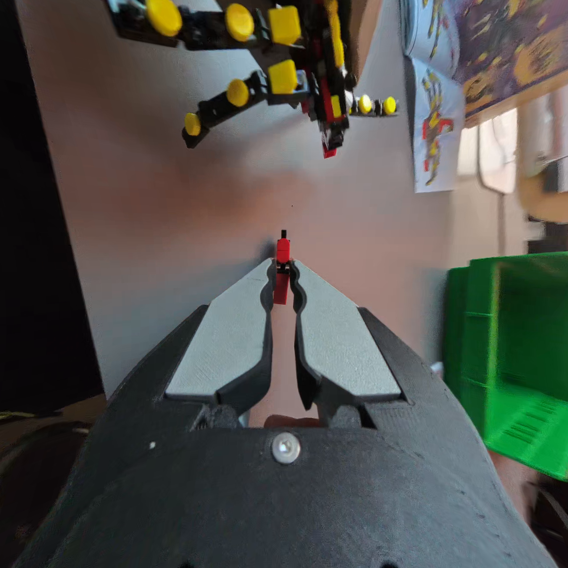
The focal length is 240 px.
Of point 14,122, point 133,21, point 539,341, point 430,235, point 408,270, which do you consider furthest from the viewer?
point 539,341

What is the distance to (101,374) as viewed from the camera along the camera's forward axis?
0.354ft

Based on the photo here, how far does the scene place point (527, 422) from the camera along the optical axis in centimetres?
30.6

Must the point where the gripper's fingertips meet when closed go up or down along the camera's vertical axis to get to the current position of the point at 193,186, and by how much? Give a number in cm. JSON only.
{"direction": "up", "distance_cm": 3.8}

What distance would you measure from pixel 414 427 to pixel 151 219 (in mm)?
131

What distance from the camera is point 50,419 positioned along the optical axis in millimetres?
553

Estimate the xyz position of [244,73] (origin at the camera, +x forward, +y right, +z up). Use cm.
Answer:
(14.2, -2.3, 12.6)

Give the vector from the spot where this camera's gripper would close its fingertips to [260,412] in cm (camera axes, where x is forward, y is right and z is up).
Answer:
(0.2, -1.5, -9.8)

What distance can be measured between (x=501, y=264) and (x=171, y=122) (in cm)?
34.2

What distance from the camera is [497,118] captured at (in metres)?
0.371

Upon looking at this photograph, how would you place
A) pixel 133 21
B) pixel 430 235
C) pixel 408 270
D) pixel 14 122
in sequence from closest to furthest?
pixel 133 21 → pixel 14 122 → pixel 408 270 → pixel 430 235

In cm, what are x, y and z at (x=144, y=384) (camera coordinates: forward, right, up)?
(6.6, -3.9, -2.8)

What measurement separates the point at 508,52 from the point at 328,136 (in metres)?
0.298

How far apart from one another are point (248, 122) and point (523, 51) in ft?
0.998

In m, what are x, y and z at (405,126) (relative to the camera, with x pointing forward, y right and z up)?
(0.243, 0.124, 0.161)

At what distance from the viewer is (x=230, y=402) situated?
2.59 inches

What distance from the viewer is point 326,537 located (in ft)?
0.127

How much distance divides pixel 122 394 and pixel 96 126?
11.3cm

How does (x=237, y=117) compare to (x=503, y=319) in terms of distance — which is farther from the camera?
(x=503, y=319)

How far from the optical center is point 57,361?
7.65 inches

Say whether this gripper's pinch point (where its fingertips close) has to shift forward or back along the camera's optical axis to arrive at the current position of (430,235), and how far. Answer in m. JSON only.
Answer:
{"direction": "forward", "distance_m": 0.126}

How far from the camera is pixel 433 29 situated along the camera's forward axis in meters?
0.242

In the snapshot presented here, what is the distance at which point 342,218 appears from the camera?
19.4 cm

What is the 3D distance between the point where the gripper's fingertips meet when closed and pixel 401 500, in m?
0.124

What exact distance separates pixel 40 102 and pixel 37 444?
84.5 centimetres

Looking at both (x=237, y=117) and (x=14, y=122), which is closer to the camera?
(x=14, y=122)

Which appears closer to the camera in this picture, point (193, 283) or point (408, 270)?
point (193, 283)
